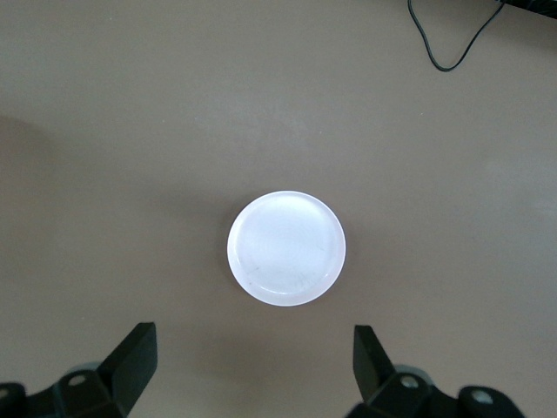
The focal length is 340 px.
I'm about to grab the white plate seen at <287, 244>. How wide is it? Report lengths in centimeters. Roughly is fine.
Around 19 centimeters.
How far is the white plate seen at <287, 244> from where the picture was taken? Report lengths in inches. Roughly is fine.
Around 21 inches.
